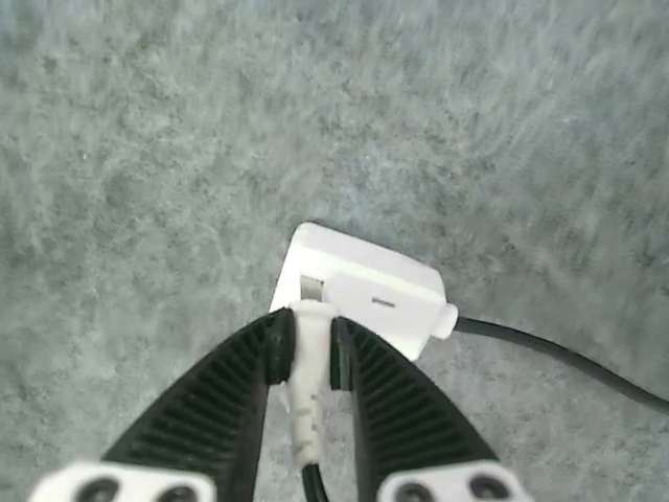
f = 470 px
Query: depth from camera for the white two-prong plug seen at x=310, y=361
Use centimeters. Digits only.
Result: 12.1
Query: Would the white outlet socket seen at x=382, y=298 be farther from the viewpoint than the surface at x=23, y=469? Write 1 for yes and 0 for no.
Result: 0
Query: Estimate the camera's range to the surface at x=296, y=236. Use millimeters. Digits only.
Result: 136
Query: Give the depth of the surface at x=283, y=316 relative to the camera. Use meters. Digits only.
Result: 0.122
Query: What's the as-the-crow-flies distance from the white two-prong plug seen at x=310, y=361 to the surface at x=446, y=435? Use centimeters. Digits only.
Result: 4.4
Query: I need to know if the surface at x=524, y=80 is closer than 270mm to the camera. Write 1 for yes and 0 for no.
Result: 1
